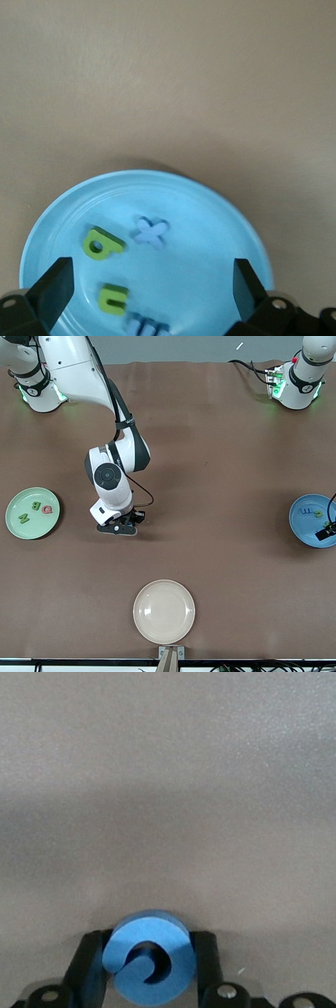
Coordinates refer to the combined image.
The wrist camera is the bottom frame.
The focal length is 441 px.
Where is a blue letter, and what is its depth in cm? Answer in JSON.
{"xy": [148, 959], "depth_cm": 14.6}
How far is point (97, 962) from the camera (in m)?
0.14
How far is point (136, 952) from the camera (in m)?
0.15
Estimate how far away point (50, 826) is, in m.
0.15
